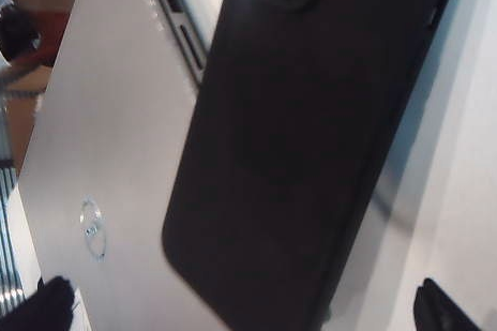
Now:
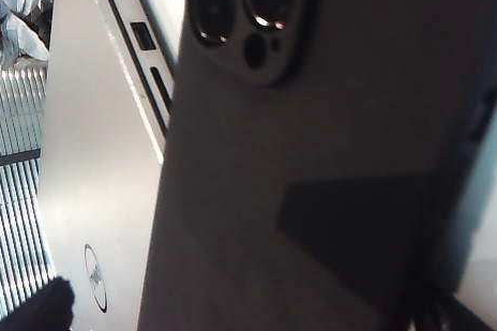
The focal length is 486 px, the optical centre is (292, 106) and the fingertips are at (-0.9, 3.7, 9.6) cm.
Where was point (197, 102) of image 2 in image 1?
[239, 30]
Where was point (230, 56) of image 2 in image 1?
out of view
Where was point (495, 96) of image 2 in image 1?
[441, 6]
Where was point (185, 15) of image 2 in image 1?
out of view
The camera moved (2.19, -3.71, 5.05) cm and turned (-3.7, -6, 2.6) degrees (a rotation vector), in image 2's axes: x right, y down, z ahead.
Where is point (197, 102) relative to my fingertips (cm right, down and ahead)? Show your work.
Match in image 1: (239, 30)
Lens distortion: small
With the camera's turn undone = (239, 30) rotated by (3.7, 6, -2.6) degrees = (286, -1)
Shift in y = -1 - 102 = -103 px
Pixels from centre = -1 - 106 = -107 px
Depth = (focal length · move down - pixels from centre · move ahead) / shift = (486 · (-3.71) - (-107) · 5.05) / (-103) = (-1803.06 - (-540.35)) / (-103) = -1262.71 / (-103) = 12.3 cm
Right of the camera = (x - centre x) · depth / focal length = (197 - 292) · 12.3 / 486 = -2.4 cm
Down from the camera = (y - centre y) · depth / focal length = (102 - 106) · 12.3 / 486 = -0.1 cm
From the fingertips = (right, down, depth) - fingertips = (-2.4, -0.1, 12.3) - (-0.9, 3.7, 9.6) = (-1.5, -3.8, 2.7) cm
Between the fingers? no
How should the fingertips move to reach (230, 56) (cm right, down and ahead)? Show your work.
Match in image 1: out of view, so can't triangulate
Depth by eye ≈ 11.1 cm
Right of the camera = (x - centre x) · depth / focal length = (230 - 292) · 11.1 / 486 = -1.4 cm
Down from the camera = (y - centre y) · depth / focal length = (56 - 106) · 11.1 / 486 = -1.1 cm
From the fingertips = (right, down, depth) - fingertips = (-1.4, -1.1, 11.1) - (-0.9, 3.7, 9.6) = (-0.5, -4.8, 1.5) cm
Between the fingers? no
